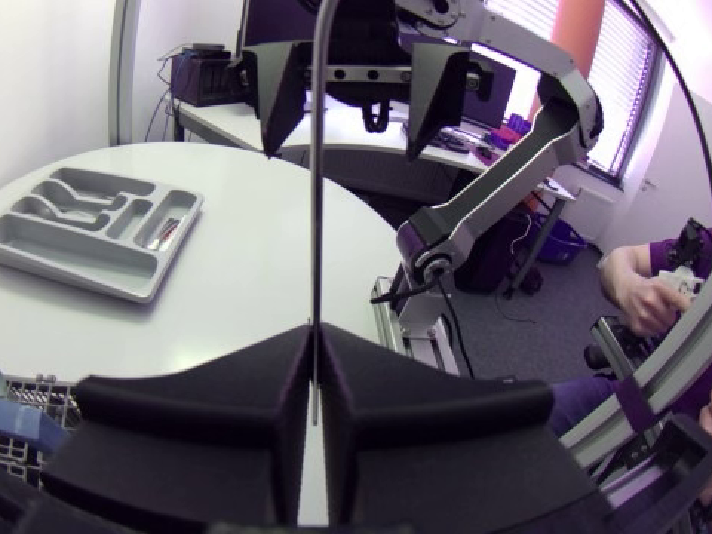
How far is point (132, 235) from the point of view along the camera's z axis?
1.393 feet

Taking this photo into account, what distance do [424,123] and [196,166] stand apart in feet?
2.429

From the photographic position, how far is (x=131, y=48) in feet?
1.942

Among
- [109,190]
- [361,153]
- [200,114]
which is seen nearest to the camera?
[109,190]

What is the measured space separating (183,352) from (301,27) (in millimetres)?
1235

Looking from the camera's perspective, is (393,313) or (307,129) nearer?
(393,313)

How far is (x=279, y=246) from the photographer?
567 mm

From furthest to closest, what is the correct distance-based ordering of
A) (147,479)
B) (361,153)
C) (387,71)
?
(361,153) > (387,71) > (147,479)

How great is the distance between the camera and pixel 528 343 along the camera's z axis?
64.45 inches

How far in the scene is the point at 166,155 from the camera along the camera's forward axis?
2.415 ft

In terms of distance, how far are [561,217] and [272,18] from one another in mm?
2956

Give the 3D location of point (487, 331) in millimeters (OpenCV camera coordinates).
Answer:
(687, 340, 1639)

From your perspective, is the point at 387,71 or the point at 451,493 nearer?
the point at 451,493

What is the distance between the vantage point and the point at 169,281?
17.04 inches

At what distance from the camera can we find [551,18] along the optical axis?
1758mm

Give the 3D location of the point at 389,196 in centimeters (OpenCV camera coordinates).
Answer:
(25.9, -53.1, 251.1)

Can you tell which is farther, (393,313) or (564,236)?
(564,236)

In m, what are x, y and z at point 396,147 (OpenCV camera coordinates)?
(0.168, -0.464, 1.258)

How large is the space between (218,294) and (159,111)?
1.250 m

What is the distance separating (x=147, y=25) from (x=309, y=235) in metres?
1.181

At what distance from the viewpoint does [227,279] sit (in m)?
0.471

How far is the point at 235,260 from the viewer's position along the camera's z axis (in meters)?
0.508

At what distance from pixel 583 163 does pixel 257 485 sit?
11.267ft
